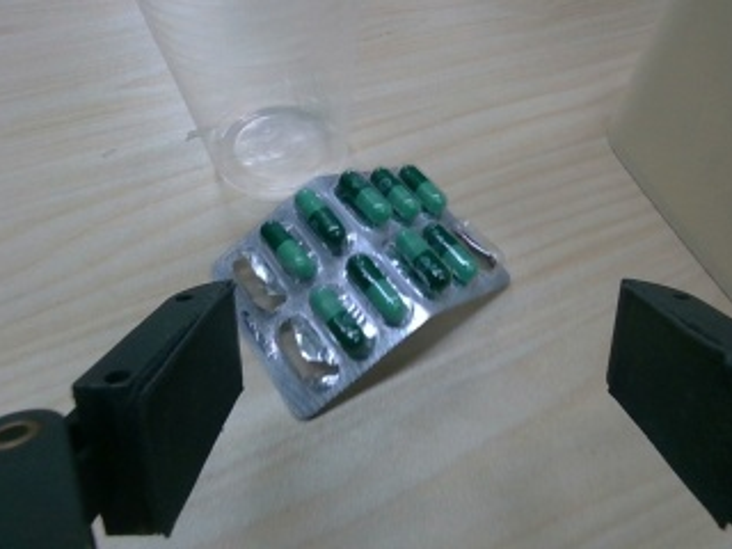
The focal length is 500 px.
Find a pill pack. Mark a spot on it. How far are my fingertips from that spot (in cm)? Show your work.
Where the fingertips would meet: pixel (431, 307), depth ≈ 11.4 cm
Pill pack: pixel (360, 259), depth ≈ 13.9 cm
Ahead = object depth - fingertip depth = 13.9 - 11.4 = 2.5 cm
Right of the fingertips ≈ -1.8 cm
Down from the fingertips ≈ -1.2 cm
Total distance = sqrt(ahead^2 + right^2 + down^2) = sqrt(2.5^2 + (-1.8)^2 + (-1.2)^2) = 3.3 cm
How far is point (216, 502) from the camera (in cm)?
12.0
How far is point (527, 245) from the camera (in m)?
0.165
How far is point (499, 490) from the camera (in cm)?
12.5
